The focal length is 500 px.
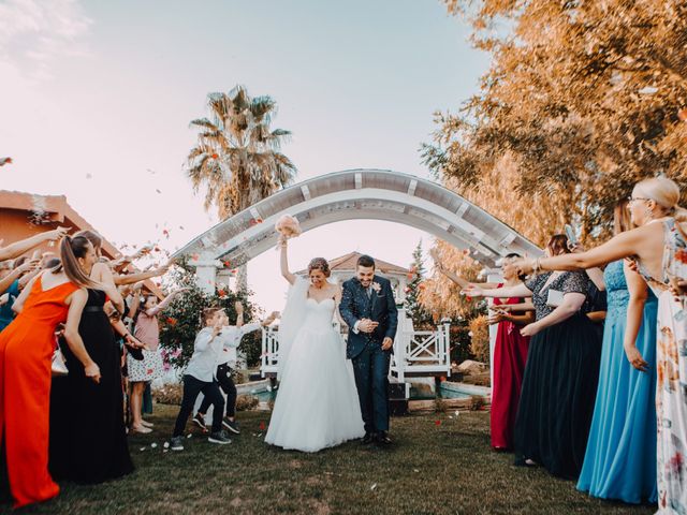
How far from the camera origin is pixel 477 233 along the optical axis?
10.7m

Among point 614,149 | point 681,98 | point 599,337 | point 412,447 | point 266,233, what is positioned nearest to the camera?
point 599,337

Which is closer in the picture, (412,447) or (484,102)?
(412,447)

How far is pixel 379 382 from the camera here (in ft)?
18.4

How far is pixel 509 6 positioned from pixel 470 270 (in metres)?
10.1

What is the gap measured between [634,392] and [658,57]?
252 inches

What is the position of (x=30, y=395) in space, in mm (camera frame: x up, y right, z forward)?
(-1011, -2293, 3637)

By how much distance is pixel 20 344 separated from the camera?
365 cm

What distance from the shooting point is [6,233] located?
7254 mm

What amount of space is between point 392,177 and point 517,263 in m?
7.76

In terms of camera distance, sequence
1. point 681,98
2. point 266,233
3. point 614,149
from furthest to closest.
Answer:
point 266,233 > point 614,149 > point 681,98

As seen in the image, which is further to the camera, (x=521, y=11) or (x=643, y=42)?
(x=521, y=11)

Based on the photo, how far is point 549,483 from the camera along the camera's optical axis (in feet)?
13.1

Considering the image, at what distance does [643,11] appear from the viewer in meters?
7.44

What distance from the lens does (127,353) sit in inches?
279

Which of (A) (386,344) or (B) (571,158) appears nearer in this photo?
(A) (386,344)

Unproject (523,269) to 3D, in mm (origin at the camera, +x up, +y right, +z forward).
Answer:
(-82, 1189, 3283)

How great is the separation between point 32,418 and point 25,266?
4.30ft

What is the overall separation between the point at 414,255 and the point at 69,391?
43.2 metres

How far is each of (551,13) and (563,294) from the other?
254 inches

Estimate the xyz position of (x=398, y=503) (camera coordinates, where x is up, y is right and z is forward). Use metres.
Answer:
(-1.74, 0.39, 3.51)

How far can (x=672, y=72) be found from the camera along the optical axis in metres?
7.46

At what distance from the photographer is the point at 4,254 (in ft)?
11.8
